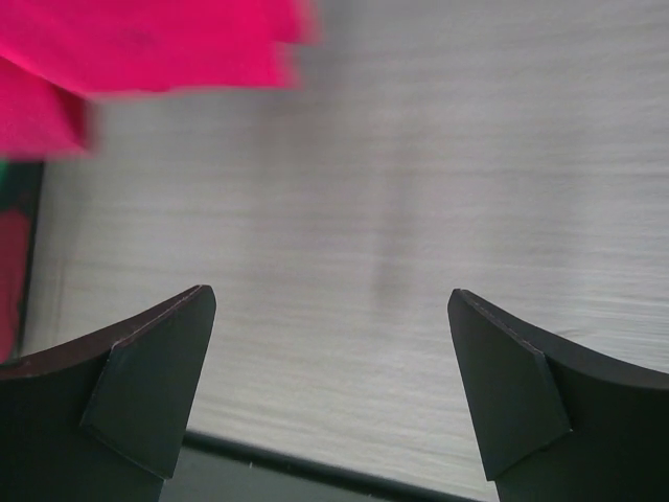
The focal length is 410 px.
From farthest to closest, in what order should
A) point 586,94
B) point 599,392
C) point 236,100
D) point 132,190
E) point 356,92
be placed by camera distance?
point 132,190 > point 236,100 > point 356,92 > point 586,94 > point 599,392

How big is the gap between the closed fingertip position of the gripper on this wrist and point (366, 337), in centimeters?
23.9

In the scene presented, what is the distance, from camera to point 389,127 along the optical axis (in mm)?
380

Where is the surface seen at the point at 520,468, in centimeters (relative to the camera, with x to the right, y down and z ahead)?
(4.3, 5.0, 9.4)

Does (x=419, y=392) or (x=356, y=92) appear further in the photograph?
(x=356, y=92)

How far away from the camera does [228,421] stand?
1.373 ft

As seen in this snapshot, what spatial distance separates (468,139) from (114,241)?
0.402m

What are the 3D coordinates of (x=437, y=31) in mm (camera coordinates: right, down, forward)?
(93, -199, 371)

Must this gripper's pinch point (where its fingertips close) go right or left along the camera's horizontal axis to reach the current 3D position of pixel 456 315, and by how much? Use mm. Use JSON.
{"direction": "right", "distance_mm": 45}

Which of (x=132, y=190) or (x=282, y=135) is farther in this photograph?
(x=132, y=190)

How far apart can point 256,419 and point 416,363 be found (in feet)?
0.565

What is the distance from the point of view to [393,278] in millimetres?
373

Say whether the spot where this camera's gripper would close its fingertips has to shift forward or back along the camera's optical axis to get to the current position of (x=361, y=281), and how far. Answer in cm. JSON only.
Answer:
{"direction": "forward", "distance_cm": 23.3}

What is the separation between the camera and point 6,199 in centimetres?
47.0

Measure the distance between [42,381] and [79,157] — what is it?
52.4 centimetres

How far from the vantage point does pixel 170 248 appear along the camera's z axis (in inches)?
17.69

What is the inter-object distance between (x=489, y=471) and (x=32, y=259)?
586mm

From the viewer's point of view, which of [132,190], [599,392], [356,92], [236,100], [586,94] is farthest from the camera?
[132,190]

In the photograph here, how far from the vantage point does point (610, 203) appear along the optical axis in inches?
12.71

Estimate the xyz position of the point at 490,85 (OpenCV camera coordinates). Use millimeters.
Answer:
(135, -144, 355)

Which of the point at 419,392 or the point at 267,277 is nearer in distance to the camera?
the point at 419,392

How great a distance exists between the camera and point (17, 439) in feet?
0.199

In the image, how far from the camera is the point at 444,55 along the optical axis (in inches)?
14.48

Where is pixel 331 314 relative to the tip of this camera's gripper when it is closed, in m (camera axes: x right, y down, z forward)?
(-0.001, 0.043, 0.240)

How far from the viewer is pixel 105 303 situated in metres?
0.475

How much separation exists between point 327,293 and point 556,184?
0.220m

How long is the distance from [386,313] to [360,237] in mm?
74
